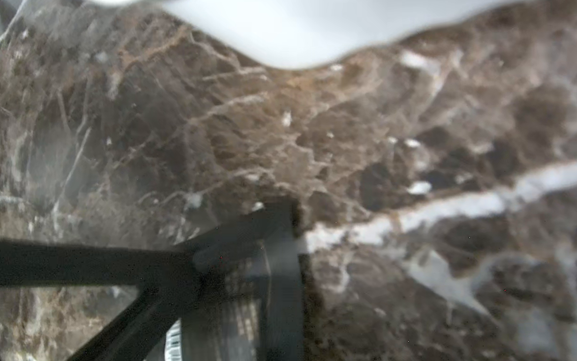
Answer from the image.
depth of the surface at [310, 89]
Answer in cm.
11 cm

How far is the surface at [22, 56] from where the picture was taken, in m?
0.27 m

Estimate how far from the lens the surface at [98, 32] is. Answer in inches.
8 in

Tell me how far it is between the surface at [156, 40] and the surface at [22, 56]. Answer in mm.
200 mm

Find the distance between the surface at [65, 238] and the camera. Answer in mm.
194 mm

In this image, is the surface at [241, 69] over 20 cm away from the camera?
No

